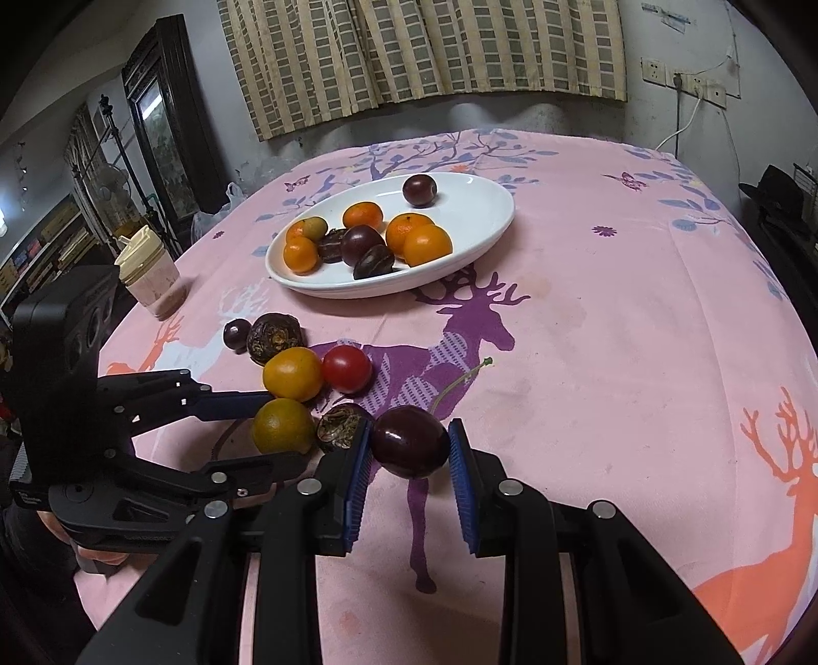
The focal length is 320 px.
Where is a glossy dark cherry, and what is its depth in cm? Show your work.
Position in the image: (410, 442)
Endpoints: (381, 416), (437, 468)
Size in pixels = √((437 − 381)² + (468 − 416)²) = 76 px
True size ≈ 2.8 cm
Depth = focal length × true size / size in pixels = 320 × 2.8 / 76 = 11.8 cm
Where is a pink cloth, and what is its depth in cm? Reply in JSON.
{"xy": [632, 322], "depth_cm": 18.1}
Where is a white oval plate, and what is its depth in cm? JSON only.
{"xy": [473, 206], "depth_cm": 31.6}
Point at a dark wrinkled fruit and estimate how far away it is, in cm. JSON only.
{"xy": [274, 333], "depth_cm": 21.8}
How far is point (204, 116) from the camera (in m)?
1.020
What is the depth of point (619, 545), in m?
0.051
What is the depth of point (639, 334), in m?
0.173
